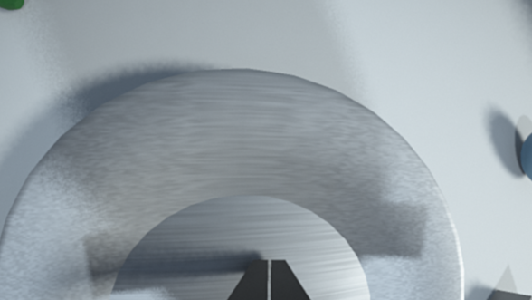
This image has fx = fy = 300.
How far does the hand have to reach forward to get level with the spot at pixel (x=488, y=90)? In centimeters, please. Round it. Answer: 9 centimeters.
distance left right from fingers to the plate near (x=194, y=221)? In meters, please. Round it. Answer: 0.03 meters left.
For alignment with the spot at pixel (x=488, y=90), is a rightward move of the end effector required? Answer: Yes.
